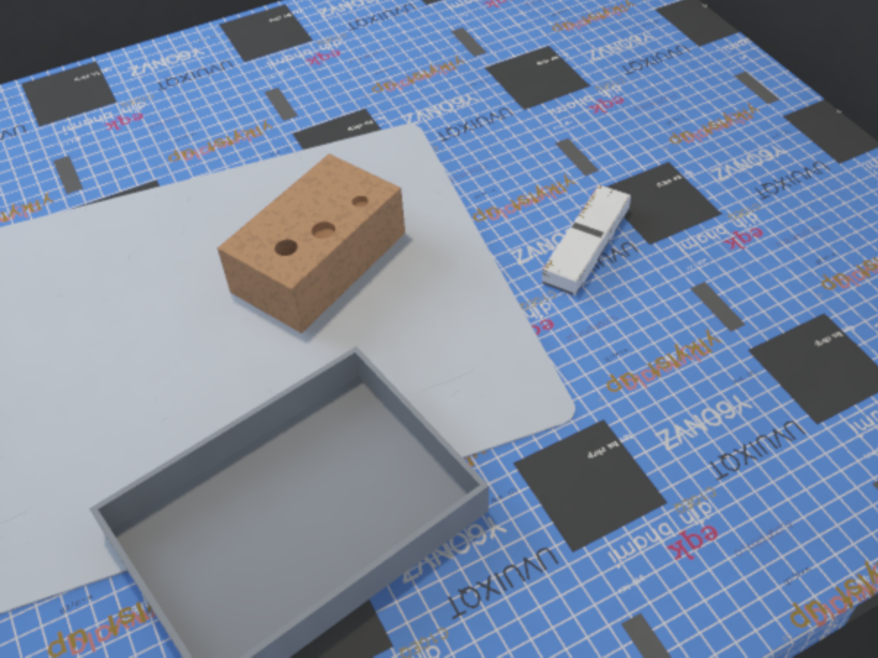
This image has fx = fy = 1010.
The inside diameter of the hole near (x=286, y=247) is 14 millimetres.
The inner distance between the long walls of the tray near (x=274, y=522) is 114 millimetres.
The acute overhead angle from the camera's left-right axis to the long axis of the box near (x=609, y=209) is 61 deg.
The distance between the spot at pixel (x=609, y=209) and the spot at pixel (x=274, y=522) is 300 millimetres.
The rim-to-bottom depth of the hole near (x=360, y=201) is 5 millimetres.
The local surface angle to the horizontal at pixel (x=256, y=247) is 0 deg.
